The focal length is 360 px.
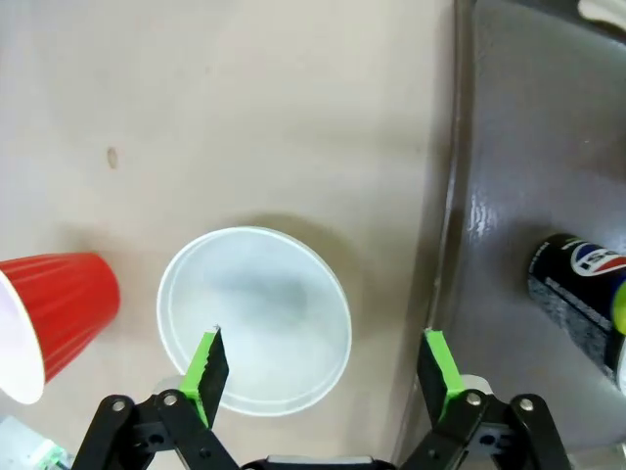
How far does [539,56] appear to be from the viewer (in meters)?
0.178

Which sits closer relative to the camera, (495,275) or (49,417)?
(495,275)

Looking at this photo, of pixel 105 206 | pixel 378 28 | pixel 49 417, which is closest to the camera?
pixel 378 28

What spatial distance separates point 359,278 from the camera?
22.4 cm

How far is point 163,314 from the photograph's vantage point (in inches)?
7.74

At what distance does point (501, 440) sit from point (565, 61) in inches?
9.03

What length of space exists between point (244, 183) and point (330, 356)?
122mm

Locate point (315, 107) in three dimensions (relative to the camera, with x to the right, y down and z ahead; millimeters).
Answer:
(-1, -83, 209)

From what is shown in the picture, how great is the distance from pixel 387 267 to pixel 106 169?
8.66 inches

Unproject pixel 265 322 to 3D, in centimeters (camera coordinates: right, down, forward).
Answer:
(-3.6, 5.5, 23.8)

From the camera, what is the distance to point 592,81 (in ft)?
0.568

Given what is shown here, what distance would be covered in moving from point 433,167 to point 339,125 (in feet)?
0.206

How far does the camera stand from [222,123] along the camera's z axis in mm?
219

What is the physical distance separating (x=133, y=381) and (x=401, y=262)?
0.248 metres

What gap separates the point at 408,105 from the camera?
0.658 feet

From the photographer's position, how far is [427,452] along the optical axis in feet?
0.258

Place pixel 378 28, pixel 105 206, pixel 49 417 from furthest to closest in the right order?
pixel 49 417, pixel 105 206, pixel 378 28

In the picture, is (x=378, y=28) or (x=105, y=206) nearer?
(x=378, y=28)

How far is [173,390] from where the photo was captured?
103 mm

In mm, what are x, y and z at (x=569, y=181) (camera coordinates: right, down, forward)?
(164, -40, 189)

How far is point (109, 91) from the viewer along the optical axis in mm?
226

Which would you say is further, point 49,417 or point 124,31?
point 49,417

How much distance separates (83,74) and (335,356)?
0.954 ft
